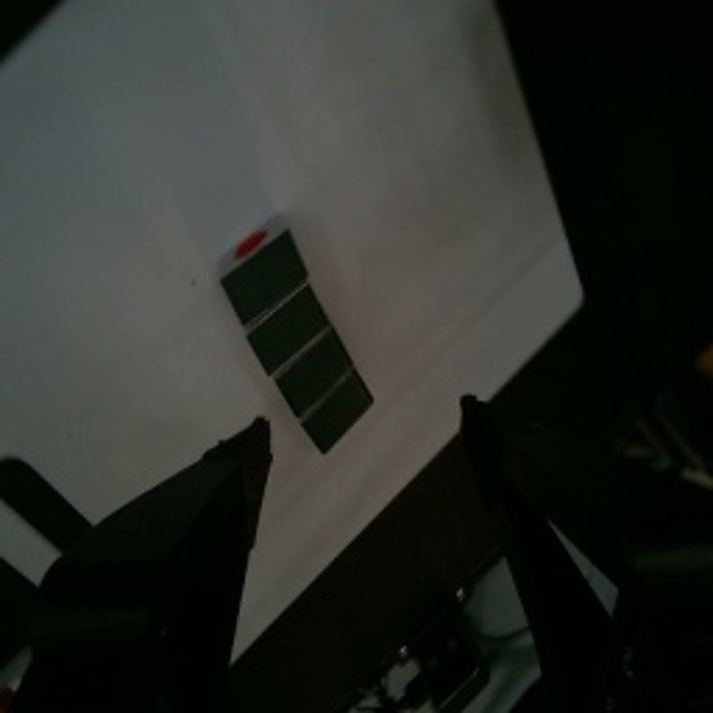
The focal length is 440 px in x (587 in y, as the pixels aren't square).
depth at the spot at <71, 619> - 0.068 m.
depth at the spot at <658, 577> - 0.072 m.
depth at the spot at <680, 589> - 0.072 m.
